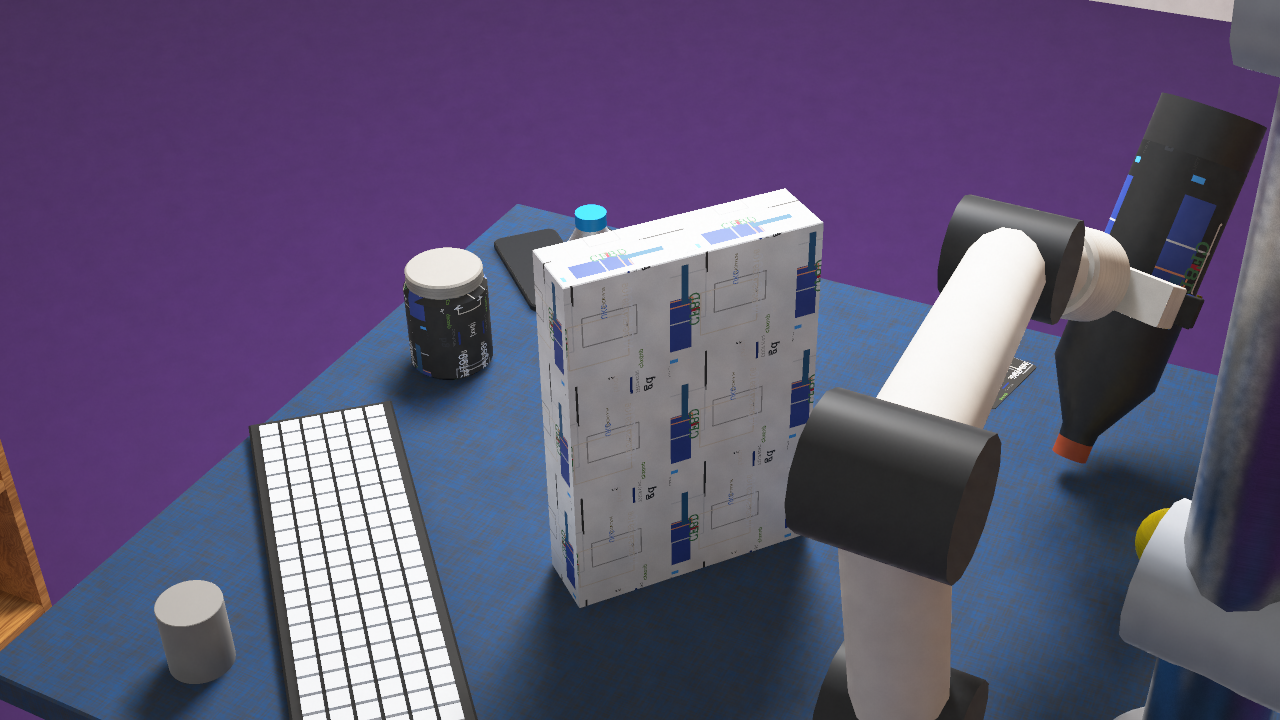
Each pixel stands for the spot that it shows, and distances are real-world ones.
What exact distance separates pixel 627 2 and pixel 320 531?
3.311 meters

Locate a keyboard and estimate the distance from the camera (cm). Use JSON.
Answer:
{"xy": [354, 572], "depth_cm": 126.8}

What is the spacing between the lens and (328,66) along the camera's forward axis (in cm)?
409.3

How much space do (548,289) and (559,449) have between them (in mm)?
139

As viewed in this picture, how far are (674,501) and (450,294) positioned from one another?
13.43 inches

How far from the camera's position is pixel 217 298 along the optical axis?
3.185 metres

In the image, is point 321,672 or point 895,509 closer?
point 895,509

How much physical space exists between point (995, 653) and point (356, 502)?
1.758ft

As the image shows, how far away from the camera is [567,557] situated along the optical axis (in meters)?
1.244

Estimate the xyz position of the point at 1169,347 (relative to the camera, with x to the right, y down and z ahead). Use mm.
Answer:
(438, -10, 1313)

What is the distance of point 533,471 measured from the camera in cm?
139.3

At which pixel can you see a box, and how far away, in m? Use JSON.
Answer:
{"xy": [675, 388], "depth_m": 1.172}

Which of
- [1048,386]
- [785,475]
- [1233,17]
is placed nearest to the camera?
[1233,17]

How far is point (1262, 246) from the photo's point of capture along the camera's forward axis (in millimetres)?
802

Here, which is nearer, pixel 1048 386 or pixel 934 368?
pixel 934 368

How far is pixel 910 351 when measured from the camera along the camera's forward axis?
2.940 feet

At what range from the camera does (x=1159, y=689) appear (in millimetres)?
1010

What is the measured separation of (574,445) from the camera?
115.9 centimetres

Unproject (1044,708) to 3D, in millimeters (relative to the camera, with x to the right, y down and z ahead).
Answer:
(295, 254, 1158)
